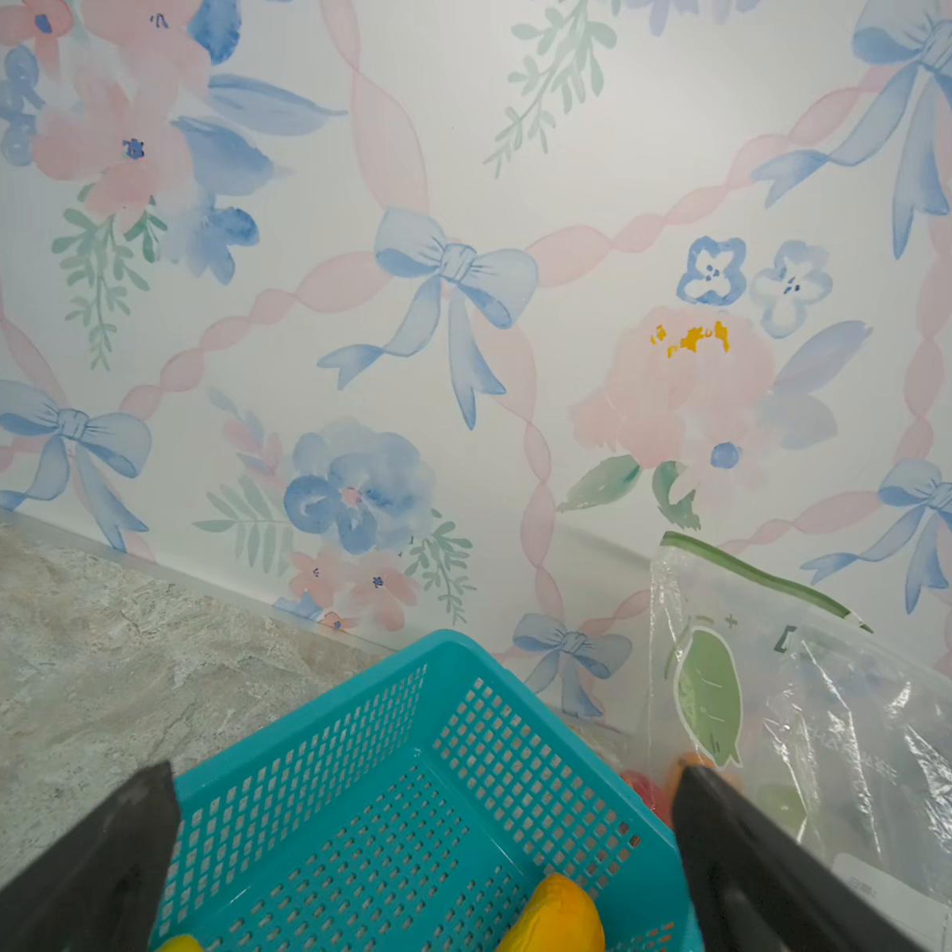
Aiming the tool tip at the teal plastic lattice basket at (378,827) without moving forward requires 1.5 inches to the left and 12.8 inches down.
